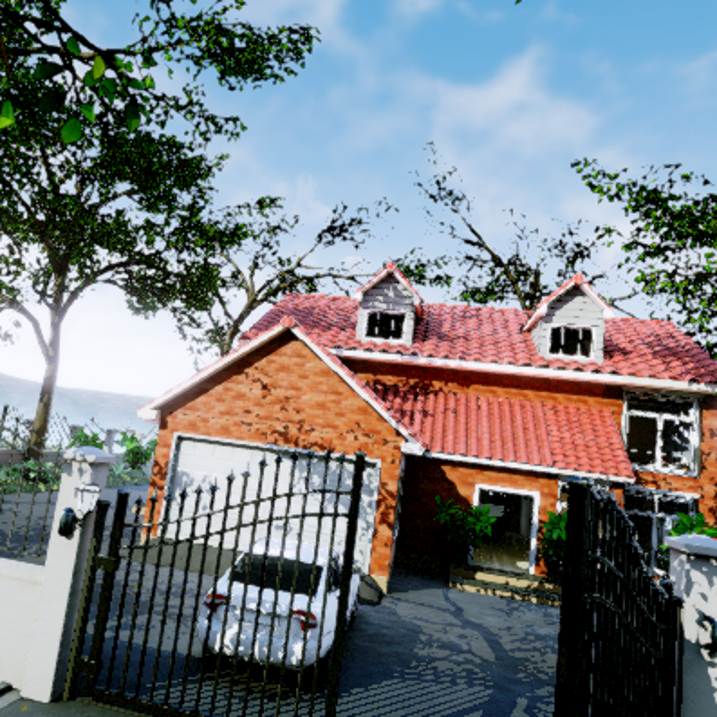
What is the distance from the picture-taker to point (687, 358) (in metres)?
19.8

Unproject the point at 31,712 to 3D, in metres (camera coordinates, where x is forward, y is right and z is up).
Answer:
(5.45, -3.27, -3.55)

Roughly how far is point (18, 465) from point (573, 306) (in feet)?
70.8

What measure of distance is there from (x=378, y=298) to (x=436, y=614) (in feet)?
36.9

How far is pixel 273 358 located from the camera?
14099 mm

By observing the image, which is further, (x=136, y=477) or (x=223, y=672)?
(x=136, y=477)

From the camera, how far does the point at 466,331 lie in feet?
71.3

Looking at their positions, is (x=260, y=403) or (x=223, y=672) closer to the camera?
(x=223, y=672)

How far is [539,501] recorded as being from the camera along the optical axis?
16537 millimetres

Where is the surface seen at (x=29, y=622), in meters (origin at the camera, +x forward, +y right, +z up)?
(5.97, -3.60, -2.89)

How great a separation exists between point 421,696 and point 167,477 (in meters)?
8.53

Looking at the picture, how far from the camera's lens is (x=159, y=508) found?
13.7 meters

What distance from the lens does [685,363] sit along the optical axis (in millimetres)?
19503

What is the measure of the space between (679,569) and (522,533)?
2238 cm

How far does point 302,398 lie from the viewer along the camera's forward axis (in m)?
13.8

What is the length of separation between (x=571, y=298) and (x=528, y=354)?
230cm

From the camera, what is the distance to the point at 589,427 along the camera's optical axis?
17.9 m

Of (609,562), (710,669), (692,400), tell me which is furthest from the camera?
(692,400)

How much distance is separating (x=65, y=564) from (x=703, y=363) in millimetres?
19674

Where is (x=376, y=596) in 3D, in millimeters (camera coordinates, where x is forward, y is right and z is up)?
(12096, 337, -5009)

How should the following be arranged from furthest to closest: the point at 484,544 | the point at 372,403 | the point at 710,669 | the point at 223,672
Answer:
1. the point at 484,544
2. the point at 372,403
3. the point at 223,672
4. the point at 710,669

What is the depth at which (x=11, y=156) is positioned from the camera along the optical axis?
15.4 m

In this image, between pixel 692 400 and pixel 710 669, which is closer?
pixel 710 669
